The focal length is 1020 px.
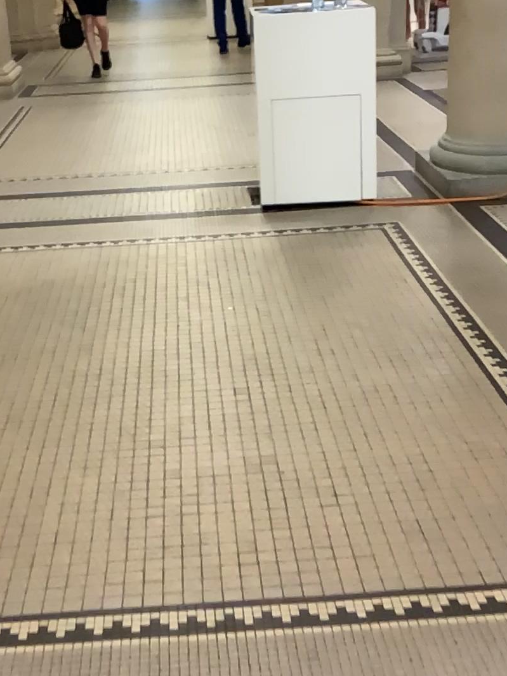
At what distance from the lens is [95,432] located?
3.05 m

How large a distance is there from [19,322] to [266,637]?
2025 millimetres

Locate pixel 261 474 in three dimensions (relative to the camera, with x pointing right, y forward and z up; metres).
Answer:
(0.02, 2.79, -0.36)

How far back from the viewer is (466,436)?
9.68ft

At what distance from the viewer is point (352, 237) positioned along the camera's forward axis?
4.69 m

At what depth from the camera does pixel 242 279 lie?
4234mm

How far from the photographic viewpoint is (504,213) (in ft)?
16.2

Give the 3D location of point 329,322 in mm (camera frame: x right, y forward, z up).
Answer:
(275, 3767, 58)

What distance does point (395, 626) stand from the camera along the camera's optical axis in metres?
2.22

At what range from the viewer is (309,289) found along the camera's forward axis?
13.4 ft

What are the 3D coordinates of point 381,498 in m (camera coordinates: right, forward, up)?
(0.32, 2.67, -0.40)

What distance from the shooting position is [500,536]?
8.24 feet

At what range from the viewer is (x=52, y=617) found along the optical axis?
227 cm
